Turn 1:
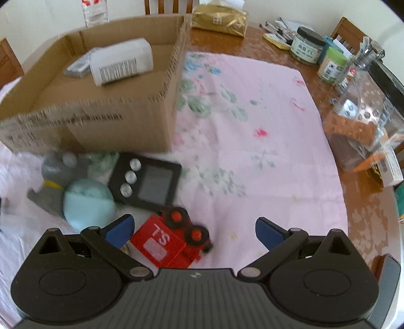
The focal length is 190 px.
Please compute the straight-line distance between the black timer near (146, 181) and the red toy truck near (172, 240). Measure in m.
0.065
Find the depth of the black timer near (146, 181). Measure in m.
0.174
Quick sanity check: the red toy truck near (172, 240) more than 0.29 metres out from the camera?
No.
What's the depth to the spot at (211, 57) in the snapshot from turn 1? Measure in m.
0.290
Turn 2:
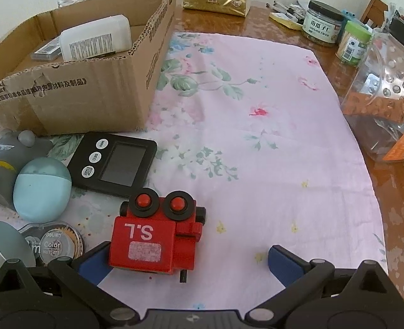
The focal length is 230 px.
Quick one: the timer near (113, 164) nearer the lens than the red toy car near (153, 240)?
No.
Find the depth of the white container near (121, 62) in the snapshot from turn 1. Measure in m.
0.197
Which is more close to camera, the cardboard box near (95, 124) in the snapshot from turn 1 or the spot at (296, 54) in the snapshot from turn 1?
cardboard box near (95, 124) in the snapshot from turn 1
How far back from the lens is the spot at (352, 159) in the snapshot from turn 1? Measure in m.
0.186
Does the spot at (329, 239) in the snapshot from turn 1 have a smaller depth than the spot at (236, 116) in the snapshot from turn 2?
Yes.
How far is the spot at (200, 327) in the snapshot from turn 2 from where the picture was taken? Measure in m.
0.047
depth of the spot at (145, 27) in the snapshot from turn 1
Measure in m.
0.253
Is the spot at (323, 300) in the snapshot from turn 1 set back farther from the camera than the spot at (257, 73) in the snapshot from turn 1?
No.
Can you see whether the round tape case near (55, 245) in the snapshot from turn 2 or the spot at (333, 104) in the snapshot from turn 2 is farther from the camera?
spot at (333, 104) in the snapshot from turn 2
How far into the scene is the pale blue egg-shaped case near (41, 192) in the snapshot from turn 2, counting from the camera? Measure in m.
0.136
